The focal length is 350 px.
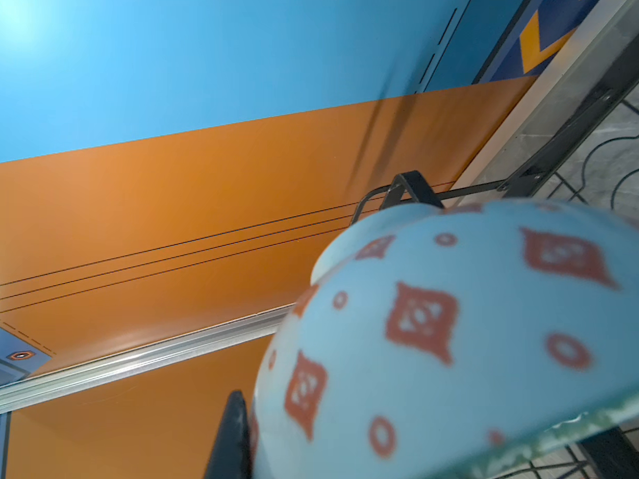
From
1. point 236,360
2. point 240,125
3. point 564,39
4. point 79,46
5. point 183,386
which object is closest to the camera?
point 79,46

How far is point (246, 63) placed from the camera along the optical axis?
0.293 meters

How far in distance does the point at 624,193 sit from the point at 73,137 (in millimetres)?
529

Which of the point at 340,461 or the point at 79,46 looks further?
the point at 79,46

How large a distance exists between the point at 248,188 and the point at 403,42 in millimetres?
230

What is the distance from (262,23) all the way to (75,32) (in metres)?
0.141

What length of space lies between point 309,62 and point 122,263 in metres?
0.366

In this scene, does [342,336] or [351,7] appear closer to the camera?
[342,336]

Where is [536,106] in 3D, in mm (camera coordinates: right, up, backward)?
(264, 157, -477)

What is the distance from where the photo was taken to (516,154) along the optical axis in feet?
1.663

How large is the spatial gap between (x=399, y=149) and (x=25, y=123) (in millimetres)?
432

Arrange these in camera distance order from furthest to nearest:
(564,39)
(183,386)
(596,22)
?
1. (183,386)
2. (564,39)
3. (596,22)

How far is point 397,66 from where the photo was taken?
36.9cm

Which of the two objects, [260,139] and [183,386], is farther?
[183,386]

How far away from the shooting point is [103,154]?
0.308m

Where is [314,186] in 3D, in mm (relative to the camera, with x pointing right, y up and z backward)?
(-11, 72, -496)

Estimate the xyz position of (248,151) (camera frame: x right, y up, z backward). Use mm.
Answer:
(-83, 94, -385)

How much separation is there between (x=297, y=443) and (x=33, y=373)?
885 mm

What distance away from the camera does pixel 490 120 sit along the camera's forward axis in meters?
0.526

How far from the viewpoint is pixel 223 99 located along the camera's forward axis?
31.3 centimetres

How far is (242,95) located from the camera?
31.9cm

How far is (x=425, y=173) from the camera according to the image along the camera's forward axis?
58.5 cm

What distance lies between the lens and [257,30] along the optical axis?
27.2 centimetres
